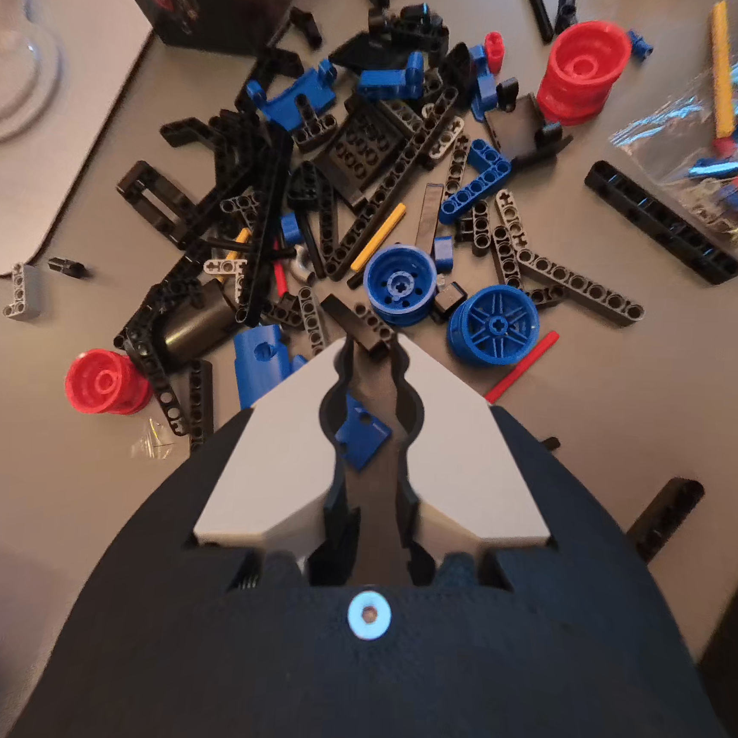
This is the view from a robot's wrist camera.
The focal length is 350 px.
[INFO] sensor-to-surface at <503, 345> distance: 5.4 inches
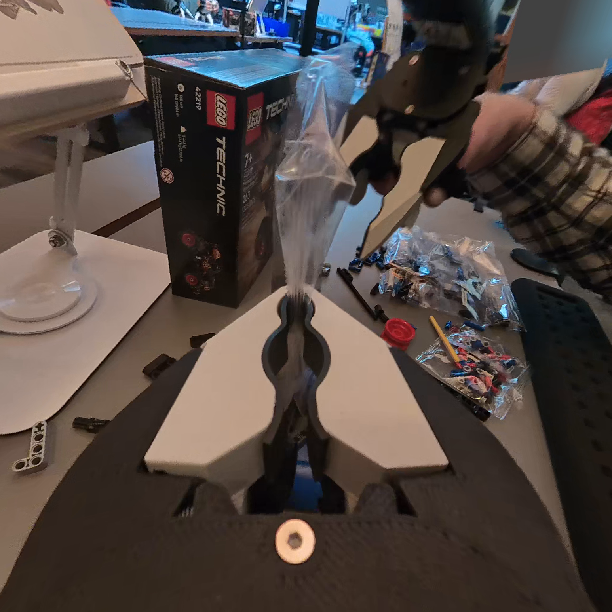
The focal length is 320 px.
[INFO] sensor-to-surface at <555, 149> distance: 11.9 inches
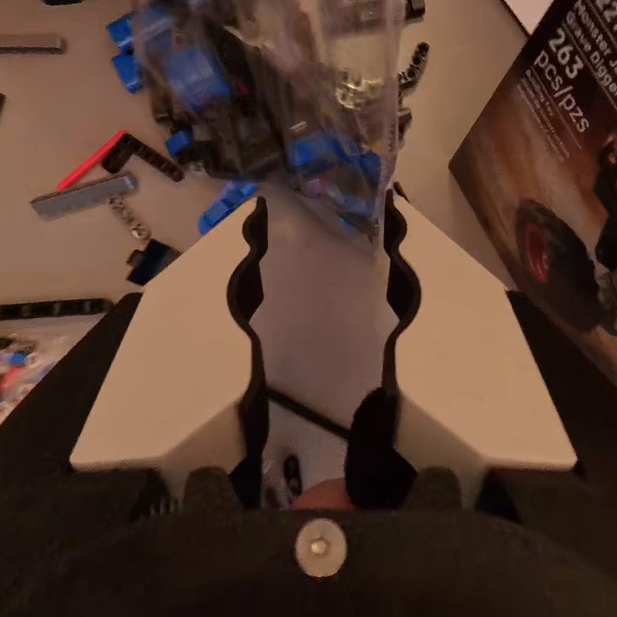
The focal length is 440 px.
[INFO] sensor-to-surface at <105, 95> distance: 9.4 inches
